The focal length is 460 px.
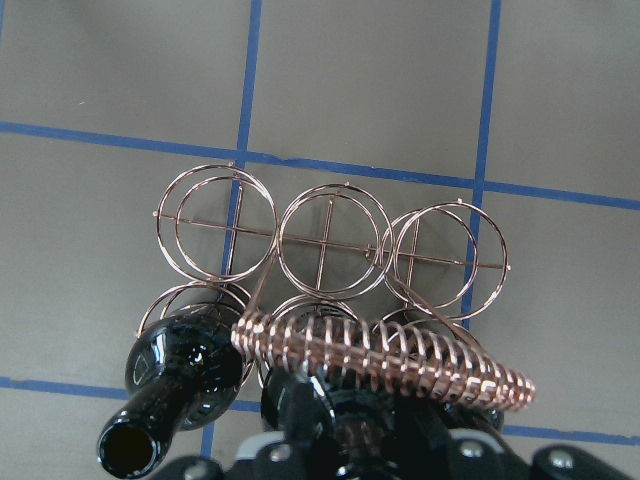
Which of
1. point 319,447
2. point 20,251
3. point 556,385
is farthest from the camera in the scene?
point 556,385

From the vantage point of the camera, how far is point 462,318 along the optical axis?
0.45m

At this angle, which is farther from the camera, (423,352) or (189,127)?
(189,127)

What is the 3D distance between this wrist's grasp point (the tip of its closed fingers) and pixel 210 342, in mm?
142

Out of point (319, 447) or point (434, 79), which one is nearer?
point (319, 447)

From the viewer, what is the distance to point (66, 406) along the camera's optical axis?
1.430 ft

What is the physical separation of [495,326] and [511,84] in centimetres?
24.2

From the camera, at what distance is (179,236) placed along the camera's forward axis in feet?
1.45

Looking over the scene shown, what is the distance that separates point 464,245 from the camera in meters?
0.46

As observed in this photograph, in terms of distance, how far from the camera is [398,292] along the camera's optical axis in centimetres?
45.0

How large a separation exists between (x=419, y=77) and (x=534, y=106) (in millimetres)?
120

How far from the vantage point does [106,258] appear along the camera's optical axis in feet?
1.44

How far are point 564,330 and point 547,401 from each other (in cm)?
7.3

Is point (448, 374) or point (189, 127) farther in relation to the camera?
point (189, 127)

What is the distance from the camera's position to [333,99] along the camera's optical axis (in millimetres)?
451

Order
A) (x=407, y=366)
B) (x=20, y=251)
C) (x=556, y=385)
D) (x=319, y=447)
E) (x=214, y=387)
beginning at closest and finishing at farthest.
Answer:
(x=319, y=447) → (x=407, y=366) → (x=214, y=387) → (x=20, y=251) → (x=556, y=385)

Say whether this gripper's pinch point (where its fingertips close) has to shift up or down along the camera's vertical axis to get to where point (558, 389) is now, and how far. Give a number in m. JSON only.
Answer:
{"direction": "down", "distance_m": 0.093}

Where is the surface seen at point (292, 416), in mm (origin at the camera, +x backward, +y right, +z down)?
(-130, -9, 51)

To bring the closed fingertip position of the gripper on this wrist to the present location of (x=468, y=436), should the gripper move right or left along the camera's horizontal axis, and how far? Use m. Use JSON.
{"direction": "right", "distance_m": 0.024}

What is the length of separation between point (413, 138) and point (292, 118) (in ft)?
0.39

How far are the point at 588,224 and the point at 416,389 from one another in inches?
15.96

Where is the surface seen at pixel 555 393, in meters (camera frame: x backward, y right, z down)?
(-0.463, 0.230, 0.157)

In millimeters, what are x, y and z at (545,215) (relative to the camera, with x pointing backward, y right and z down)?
(-463, 220, -22)

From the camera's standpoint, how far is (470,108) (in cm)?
45.9

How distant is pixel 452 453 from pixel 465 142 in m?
0.39

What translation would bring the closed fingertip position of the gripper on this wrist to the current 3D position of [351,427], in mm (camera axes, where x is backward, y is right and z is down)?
(29, -4, -6)

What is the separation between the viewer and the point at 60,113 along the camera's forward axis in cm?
43.6
